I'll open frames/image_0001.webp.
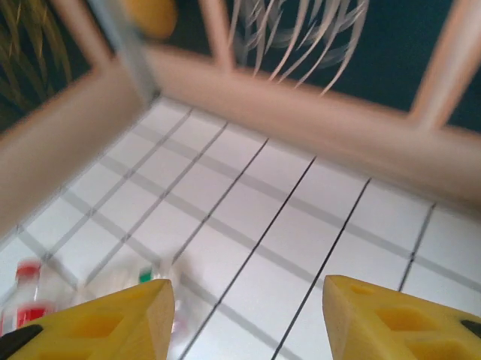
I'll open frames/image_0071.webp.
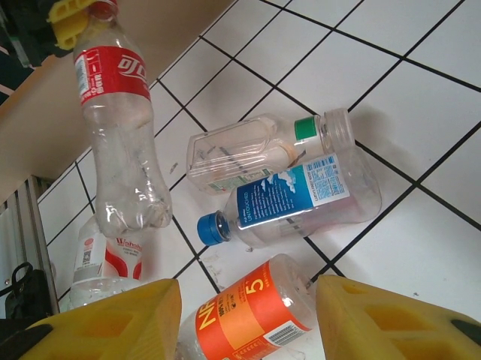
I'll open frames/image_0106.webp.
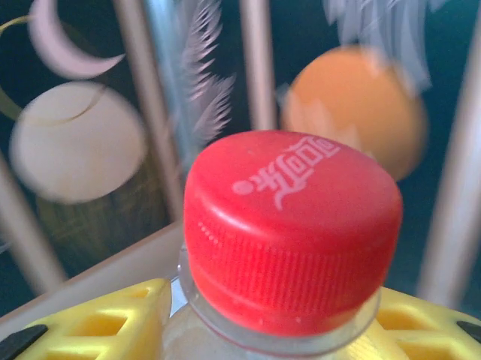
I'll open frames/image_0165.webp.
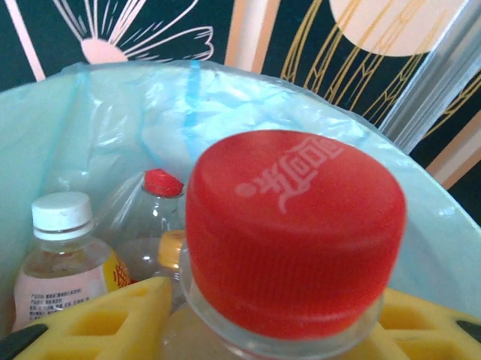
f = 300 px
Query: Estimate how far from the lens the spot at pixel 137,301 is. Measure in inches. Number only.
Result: 2.9
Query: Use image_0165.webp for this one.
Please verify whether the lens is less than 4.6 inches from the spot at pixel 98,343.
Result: yes
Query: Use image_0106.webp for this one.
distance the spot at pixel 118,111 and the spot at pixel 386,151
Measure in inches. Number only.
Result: 21.9
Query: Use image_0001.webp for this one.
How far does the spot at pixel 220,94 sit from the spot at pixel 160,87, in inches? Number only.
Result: 8.3
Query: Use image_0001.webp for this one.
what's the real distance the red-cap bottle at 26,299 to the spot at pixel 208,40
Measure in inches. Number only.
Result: 20.9
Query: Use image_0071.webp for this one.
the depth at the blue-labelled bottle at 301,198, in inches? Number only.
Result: 9.2
